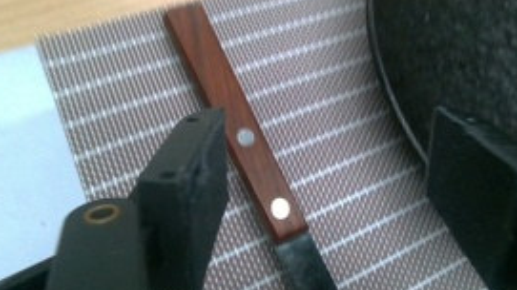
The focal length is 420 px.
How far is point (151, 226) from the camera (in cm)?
7.2
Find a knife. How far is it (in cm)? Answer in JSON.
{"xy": [250, 153], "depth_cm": 14.4}
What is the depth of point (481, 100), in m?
0.170
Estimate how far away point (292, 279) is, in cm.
13.6
